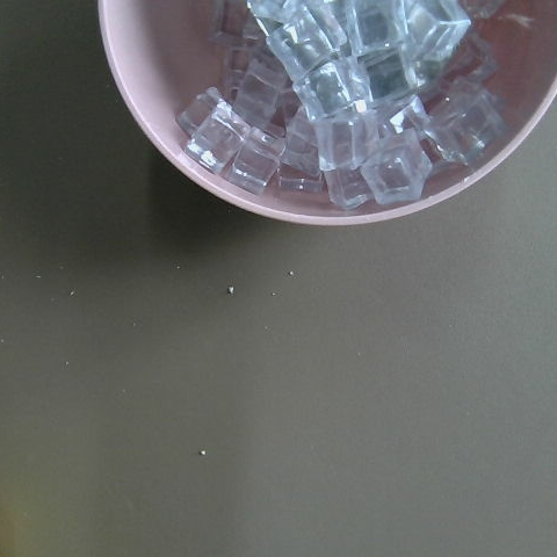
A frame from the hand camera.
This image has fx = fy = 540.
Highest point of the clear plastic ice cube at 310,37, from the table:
3 inches
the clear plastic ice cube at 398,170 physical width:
1 inch
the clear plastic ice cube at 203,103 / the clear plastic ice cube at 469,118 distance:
5 inches
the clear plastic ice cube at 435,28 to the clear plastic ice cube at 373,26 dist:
1 inch
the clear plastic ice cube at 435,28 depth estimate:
9 inches
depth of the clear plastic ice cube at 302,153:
10 inches
